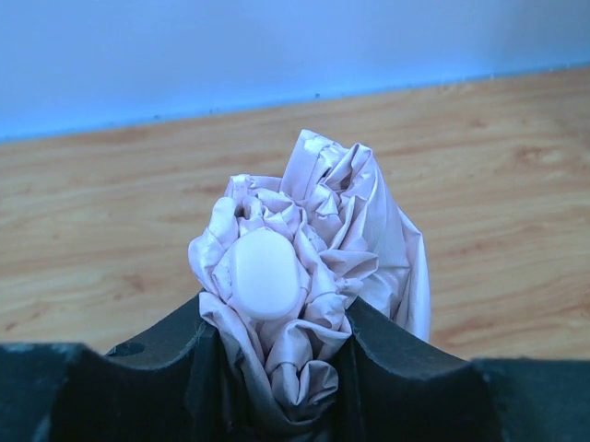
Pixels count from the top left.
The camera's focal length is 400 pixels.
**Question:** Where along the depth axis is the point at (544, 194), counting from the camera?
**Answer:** 43.4 cm

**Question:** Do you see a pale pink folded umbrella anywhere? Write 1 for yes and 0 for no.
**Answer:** 1

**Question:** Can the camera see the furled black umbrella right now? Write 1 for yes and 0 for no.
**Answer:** 0

